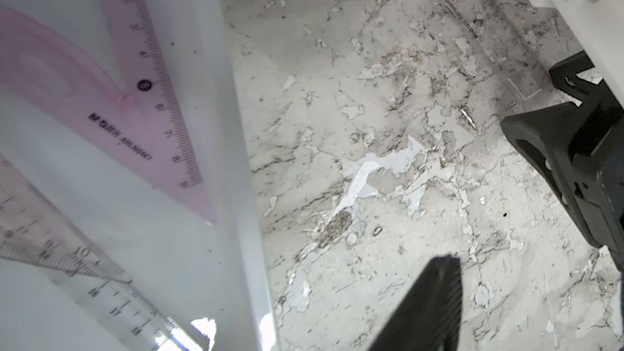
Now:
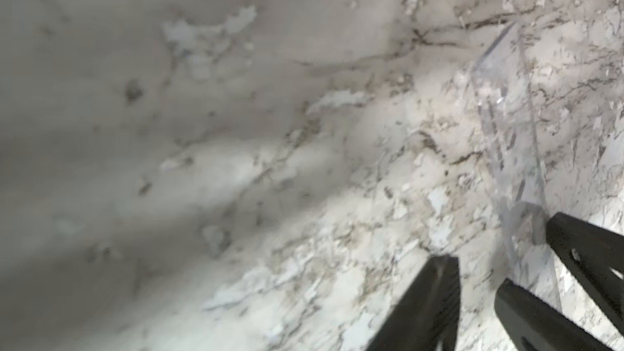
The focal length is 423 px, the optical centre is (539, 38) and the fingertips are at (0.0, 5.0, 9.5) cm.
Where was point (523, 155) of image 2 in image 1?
[511, 25]
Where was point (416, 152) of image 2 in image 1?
[441, 15]
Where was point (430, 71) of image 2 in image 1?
out of view
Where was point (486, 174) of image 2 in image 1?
[491, 34]
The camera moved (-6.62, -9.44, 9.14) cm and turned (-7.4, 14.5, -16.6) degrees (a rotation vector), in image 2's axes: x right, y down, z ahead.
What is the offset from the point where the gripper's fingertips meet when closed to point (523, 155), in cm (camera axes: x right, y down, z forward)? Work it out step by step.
Match in image 1: (511, 25)
Lens distortion: small
Corrected for the turn = (511, 25) rotated by (7.4, -14.5, 16.6) degrees = (413, -56)
Disparity in y = -56 − 155 = -211 px
Pixels from centre = -56 − 38 = -94 px
Depth = (focal length × move down − pixels from centre × move ahead) ÷ disparity = (423 × (-9.44) − (-94) × 9.14) ÷ (-211) = (-3993.12 − (-859.16)) ÷ (-211) = -3133.96 ÷ (-211) = 14.9 cm
Right of the camera ≈ -0.6 cm
Down from the camera ≈ 3.8 cm
Offset = (right, down, depth) − fingertips = (-0.6, 3.8, 14.9) − (0.0, 5.0, 9.5) = (-0.6, -1.2, 5.4) cm
Between the fingers? no
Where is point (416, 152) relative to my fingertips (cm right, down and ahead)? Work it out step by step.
Match in image 1: (441, 15)
Lens distortion: small
Corrected for the turn = (441, 15) rotated by (7.4, -14.5, 16.6) degrees = (337, -92)
Disparity in y = -92 − 152 = -244 px
Pixels from centre = -92 − 38 = -130 px
Depth = (focal length × move down − pixels from centre × move ahead) ÷ disparity = (423 × (-9.44) − (-130) × 9.14) ÷ (-244) = (-3993.12 − (-1188.2)) ÷ (-244) = -2804.92 ÷ (-244) = 11.5 cm
Right of the camera ≈ -3.3 cm
Down from the camera ≈ 2.9 cm
Offset = (right, down, depth) − fingertips = (-3.3, 2.9, 11.5) − (0.0, 5.0, 9.5) = (-3.3, -2.1, 2.0) cm
Between the fingers? no
